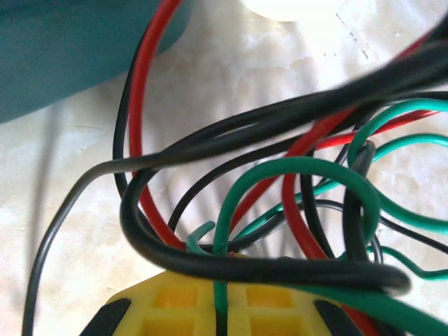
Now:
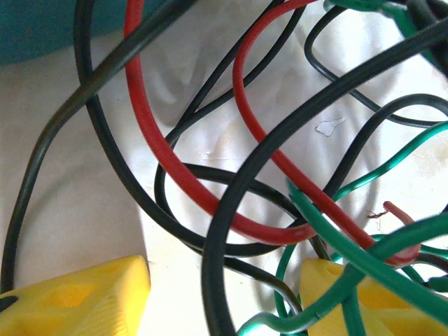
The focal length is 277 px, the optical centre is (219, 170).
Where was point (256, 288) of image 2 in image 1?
hidden
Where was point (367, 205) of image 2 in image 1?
hidden
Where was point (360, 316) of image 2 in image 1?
on the gripper
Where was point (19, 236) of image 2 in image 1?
out of view
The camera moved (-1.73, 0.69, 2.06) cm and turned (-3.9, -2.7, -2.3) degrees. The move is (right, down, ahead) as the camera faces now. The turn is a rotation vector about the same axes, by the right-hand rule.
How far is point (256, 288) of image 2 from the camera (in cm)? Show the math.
Match in image 1: hidden, so can't triangulate
Estimated depth ≈ 10.1 cm
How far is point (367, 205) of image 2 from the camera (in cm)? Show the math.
Match in image 1: hidden, so can't triangulate
Estimated depth ≈ 11.9 cm
